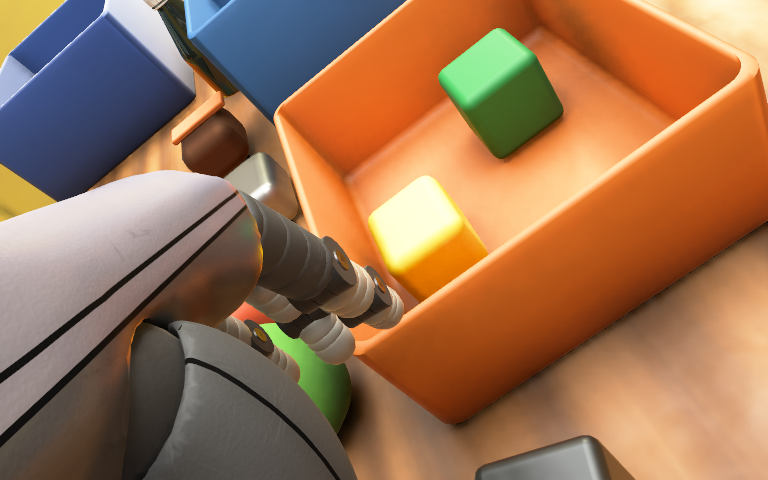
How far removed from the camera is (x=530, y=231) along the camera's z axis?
22.4 cm

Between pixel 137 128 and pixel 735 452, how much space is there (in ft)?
2.24

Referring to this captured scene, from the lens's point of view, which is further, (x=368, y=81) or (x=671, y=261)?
(x=368, y=81)

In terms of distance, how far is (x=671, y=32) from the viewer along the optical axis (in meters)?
0.25

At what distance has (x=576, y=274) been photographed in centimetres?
24.4

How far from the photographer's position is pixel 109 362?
0.214ft

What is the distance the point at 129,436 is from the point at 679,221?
22.6cm

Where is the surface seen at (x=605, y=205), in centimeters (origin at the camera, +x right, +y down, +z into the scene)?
(8.0, -1.2, 22.5)

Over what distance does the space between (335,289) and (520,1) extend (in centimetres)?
30.8

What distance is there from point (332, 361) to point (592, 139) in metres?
0.21

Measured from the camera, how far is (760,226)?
261 millimetres

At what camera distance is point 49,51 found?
88.3cm

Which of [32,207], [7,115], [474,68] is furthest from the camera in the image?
[32,207]

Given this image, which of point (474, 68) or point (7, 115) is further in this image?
point (7, 115)

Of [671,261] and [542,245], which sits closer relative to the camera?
[542,245]

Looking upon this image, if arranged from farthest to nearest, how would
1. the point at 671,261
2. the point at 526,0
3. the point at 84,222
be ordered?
the point at 526,0
the point at 671,261
the point at 84,222

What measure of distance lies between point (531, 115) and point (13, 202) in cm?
241.5

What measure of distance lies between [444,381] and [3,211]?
248.5 cm

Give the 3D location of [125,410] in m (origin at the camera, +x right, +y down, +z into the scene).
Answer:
(-0.028, 0.018, 0.067)

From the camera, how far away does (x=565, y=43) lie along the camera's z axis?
39.0 cm

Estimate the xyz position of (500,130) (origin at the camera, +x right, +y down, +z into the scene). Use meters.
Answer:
(0.065, -0.061, 0.348)

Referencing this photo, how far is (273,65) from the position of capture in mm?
448

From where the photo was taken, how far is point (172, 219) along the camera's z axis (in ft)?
0.31
